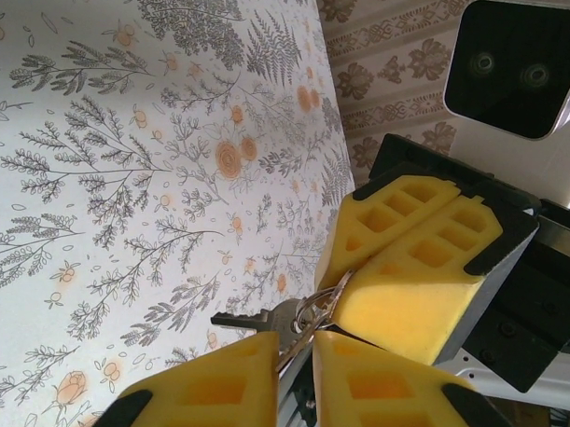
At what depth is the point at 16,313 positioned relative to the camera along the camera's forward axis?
20.5 centimetres

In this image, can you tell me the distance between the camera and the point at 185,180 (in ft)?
1.06

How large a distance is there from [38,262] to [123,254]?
0.06 metres

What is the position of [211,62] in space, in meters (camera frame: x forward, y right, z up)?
(0.368, -0.075, 0.153)

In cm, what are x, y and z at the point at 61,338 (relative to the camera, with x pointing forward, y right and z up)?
(22.3, -13.8, -7.7)

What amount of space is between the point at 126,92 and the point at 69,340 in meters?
0.18

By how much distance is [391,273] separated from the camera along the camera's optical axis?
0.321ft

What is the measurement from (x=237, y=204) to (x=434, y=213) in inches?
11.13

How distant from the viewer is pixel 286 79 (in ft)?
1.64

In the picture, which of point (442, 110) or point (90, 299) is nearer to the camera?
point (90, 299)

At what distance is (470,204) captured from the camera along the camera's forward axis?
0.12 metres

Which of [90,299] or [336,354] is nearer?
[336,354]

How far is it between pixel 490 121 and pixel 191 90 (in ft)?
0.90

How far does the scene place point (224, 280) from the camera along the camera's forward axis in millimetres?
356

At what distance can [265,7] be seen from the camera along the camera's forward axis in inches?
18.48

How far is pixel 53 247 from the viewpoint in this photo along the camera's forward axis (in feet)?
0.74

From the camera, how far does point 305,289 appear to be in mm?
490

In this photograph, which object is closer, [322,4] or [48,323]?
[48,323]

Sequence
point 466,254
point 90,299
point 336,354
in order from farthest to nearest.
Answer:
point 90,299 > point 466,254 > point 336,354

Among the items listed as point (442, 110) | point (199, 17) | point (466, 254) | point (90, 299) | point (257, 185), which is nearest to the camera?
point (466, 254)

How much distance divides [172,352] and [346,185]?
0.45 meters

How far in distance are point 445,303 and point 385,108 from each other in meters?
0.63

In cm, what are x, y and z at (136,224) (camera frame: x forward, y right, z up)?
(27.7, -11.3, -0.8)
